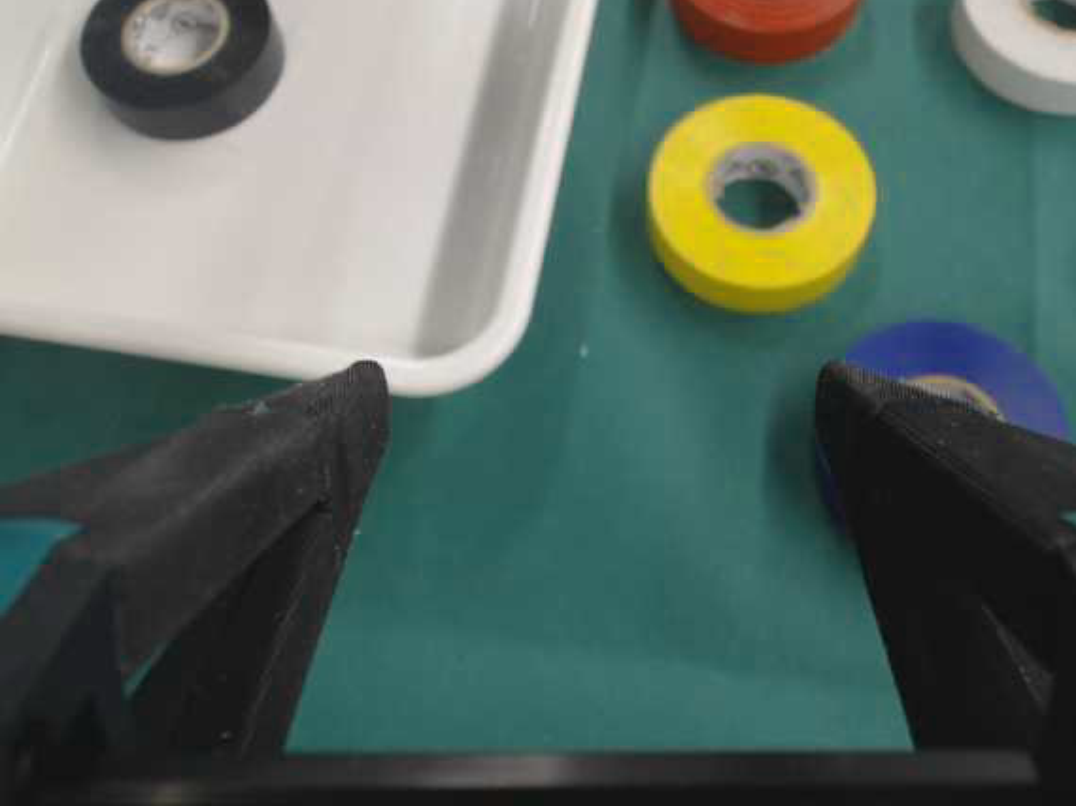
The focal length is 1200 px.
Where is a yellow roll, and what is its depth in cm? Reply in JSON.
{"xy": [748, 136], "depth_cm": 40.2}
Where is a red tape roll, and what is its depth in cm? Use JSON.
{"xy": [752, 21], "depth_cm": 42.2}
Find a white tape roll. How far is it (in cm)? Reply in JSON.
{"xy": [1067, 8], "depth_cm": 44.4}
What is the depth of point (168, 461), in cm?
11.9
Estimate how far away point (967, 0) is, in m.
0.426
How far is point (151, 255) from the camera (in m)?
0.402
